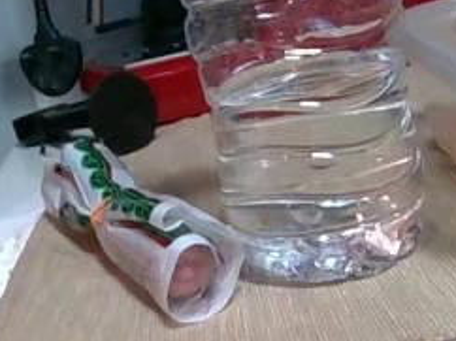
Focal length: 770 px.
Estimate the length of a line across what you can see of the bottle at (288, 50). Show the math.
Actual size ~ 5.3 cm
Endpoints: (196, 61), (385, 39)
Size in the image = sqrt((385 - 196)**2 + (61 - 39)**2) = 190 px
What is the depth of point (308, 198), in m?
0.23
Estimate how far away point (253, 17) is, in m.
0.20
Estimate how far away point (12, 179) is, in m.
0.46
